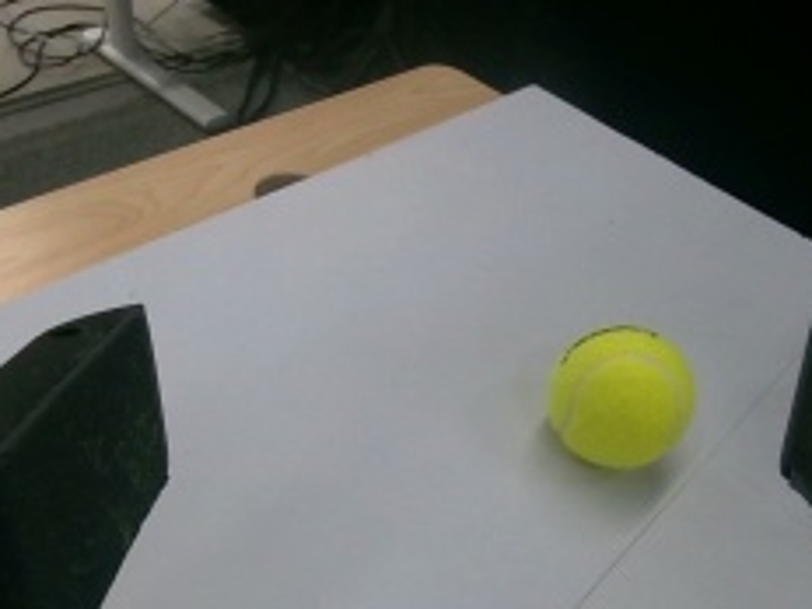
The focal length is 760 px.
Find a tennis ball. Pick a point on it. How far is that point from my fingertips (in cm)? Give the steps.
Where the fingertips would meet: at (459, 379), depth ≈ 10.8 cm
Tennis ball: at (621, 376), depth ≈ 32.7 cm
Forward = object depth - fingertip depth = 32.7 - 10.8 = 21.9 cm
Right of the fingertips ≈ 7.9 cm
Down from the fingertips ≈ -1.1 cm
Distance = √(forward² + right² + down²) = √(21.9² + 7.9² + (-1.1)²) = 23.3 cm
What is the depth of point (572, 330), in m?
0.437
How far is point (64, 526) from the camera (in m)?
0.077
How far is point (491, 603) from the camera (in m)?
0.310
